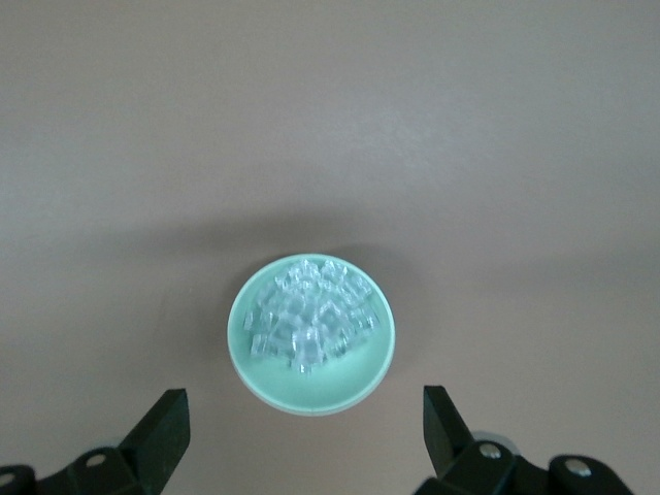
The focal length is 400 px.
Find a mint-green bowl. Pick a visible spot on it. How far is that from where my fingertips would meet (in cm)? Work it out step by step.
Where the fingertips would meet: pixel (306, 394), depth ≈ 16.4 cm
Mint-green bowl: pixel (335, 386), depth ≈ 34.7 cm
Forward = object depth - fingertip depth = 34.7 - 16.4 = 18.3 cm
Right of the fingertips ≈ 1.4 cm
Down from the fingertips ≈ 5.9 cm
Straight-line distance = √(forward² + right² + down²) = √(18.3² + 1.4² + 5.9²) = 19.3 cm
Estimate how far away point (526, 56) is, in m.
0.336
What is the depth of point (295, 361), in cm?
35.3
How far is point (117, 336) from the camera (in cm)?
37.6
